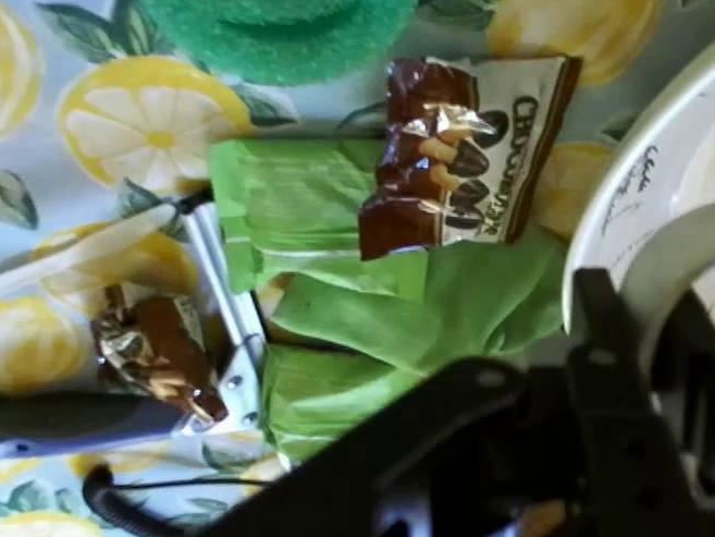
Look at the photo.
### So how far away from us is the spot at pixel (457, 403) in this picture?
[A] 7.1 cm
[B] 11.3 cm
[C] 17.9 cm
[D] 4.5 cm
B

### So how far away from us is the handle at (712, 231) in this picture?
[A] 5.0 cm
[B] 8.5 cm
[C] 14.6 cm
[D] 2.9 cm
C

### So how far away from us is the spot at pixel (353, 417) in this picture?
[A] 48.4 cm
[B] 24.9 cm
A

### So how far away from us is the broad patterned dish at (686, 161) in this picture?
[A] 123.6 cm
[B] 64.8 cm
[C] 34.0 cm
C

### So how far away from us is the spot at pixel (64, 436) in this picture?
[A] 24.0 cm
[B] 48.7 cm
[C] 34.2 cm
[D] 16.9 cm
B

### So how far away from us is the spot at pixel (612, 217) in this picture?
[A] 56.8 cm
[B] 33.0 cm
B

